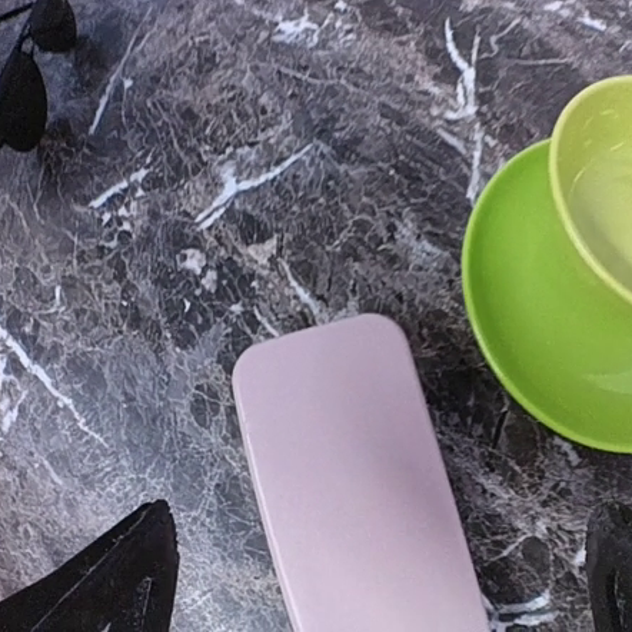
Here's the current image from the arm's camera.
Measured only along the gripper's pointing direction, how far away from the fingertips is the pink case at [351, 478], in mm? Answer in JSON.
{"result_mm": 57}
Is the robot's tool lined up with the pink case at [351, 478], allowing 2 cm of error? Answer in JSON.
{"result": false}
